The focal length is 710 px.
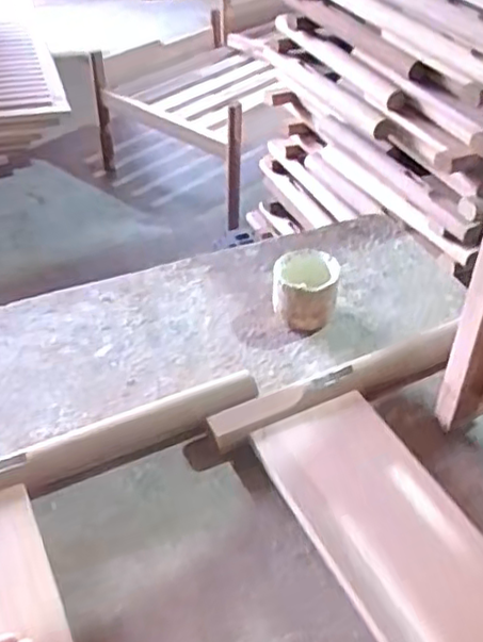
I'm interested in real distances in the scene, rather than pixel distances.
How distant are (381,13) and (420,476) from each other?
1.029 m

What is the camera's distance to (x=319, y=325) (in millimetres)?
952

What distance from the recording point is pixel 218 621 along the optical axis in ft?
2.191

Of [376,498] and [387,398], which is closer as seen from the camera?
[376,498]

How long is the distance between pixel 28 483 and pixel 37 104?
2.116 m

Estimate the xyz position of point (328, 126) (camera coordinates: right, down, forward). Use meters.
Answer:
(0.189, -0.421, 1.507)

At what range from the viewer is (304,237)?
1.115 m

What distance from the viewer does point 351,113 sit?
144.2 centimetres

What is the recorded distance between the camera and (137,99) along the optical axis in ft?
8.116

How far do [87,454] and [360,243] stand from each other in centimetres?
56.5

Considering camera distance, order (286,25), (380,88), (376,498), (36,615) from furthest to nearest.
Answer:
1. (286,25)
2. (380,88)
3. (376,498)
4. (36,615)

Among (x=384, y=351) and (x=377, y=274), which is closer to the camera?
(x=384, y=351)

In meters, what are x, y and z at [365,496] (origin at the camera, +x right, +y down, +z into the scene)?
(0.127, 0.180, 0.727)

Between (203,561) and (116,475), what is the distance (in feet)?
0.466

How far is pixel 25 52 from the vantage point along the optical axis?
8.704ft

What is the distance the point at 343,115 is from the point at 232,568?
40.84 inches

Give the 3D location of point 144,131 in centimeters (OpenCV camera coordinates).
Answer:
(-36.4, -71.3, 263.9)

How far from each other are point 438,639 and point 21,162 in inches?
93.90

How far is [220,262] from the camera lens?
3.548 ft

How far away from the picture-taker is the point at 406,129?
1332 millimetres

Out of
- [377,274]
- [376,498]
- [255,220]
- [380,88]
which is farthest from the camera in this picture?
[255,220]

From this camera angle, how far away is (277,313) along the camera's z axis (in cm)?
96.2
